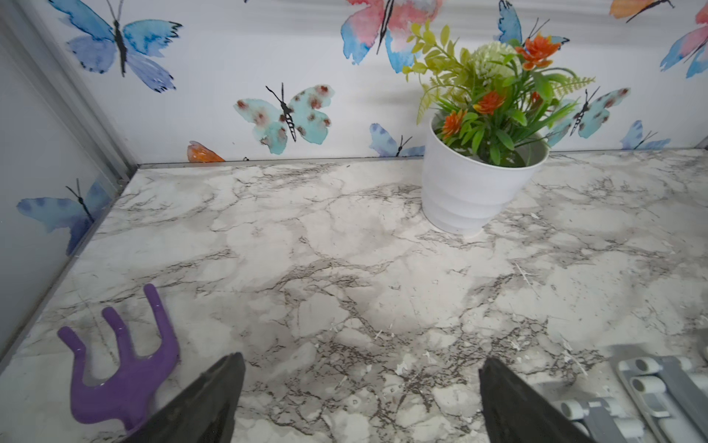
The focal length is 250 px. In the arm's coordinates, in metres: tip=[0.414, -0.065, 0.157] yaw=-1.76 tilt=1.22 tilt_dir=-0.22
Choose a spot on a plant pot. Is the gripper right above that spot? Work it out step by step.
Plant pot: pixel (468, 191)
Spot straight below the gripper: (344, 423)
Gap right in the image: about 0.123 m
Gap up in the image: about 0.177 m
Image right, in the arm's axes = (cos(yaw), sin(yaw)) = (cos(-1.76), sin(-1.76)) = (-0.188, -0.982)
Image up, in the arm's axes = (-sin(yaw), cos(yaw)) = (0.982, -0.188)
Move = gap right * image right + gap up * image up = 0.123 * (-0.188, -0.982) + 0.177 * (0.982, -0.188) = (0.151, -0.154) m
New position = tip + move = (0.414, -0.065) + (0.151, -0.154) = (0.565, -0.219) m
Length of the move = sqrt(0.151^2 + (-0.154)^2) = 0.216 m
Lined up (within 0.02 m)? 0.216 >= 0.02, so no
